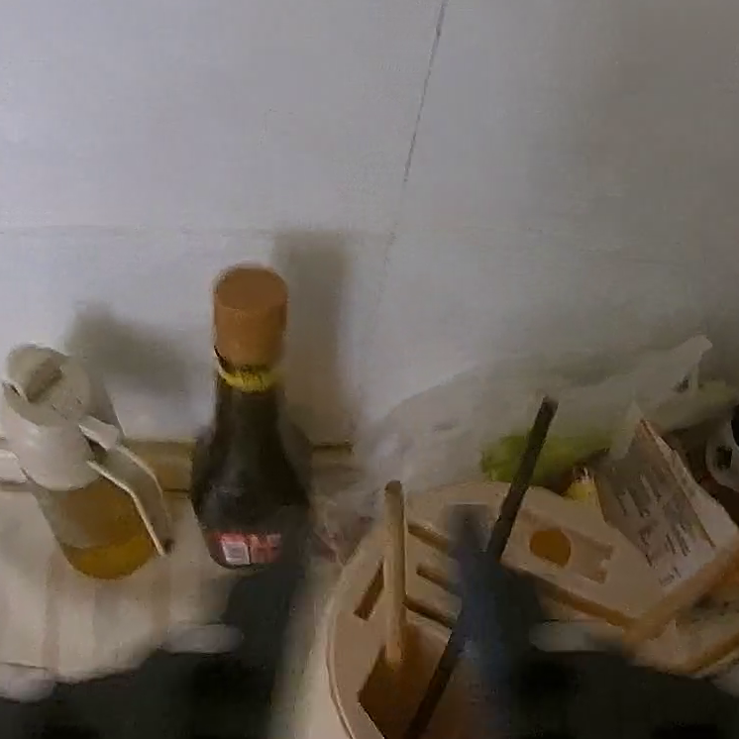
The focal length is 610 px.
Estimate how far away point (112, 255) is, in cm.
27.8
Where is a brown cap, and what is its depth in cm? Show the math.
Position in the image: (250, 296)
Opposite edges: (250, 264), (250, 365)
Apparent size = 365 − 264 = 101 px
Actual size ≈ 4.3 cm
Distance from the camera = focal length × actual size ÷ apparent size = 610 × 4.3 ÷ 101 = 26.0 cm
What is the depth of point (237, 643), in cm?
8.3
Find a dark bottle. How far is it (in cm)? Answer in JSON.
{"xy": [250, 462], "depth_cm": 31.1}
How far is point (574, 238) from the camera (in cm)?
29.8
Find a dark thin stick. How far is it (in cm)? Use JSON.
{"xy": [437, 686], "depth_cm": 19.0}
